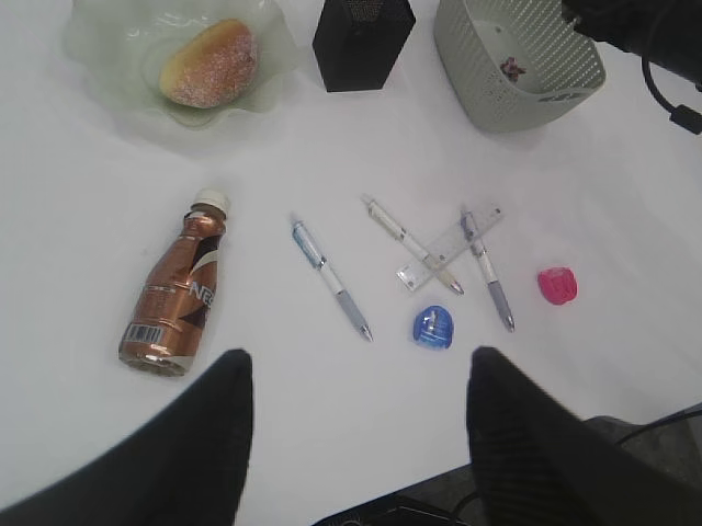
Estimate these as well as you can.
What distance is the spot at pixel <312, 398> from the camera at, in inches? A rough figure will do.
19 inches
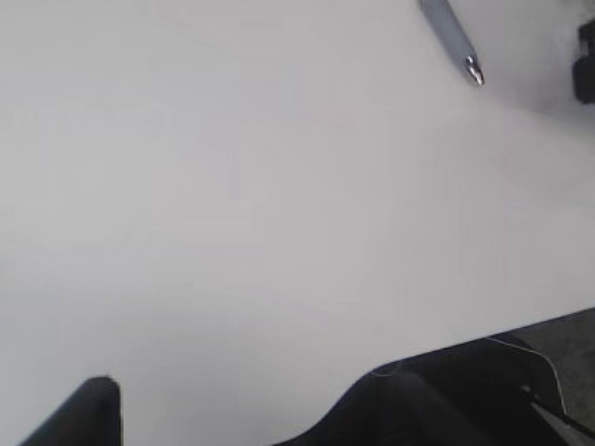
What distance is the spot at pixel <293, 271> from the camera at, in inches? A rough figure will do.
14 inches
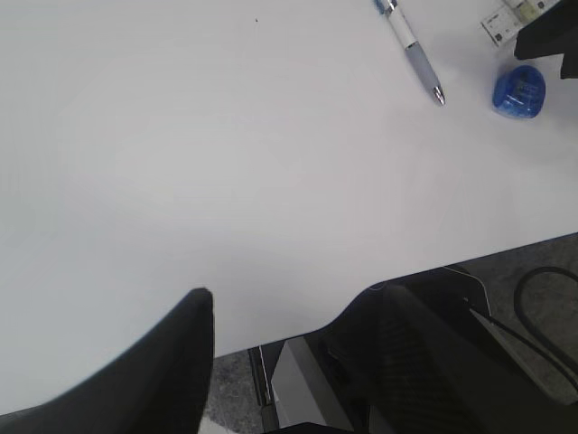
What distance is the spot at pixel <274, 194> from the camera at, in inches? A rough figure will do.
14 inches
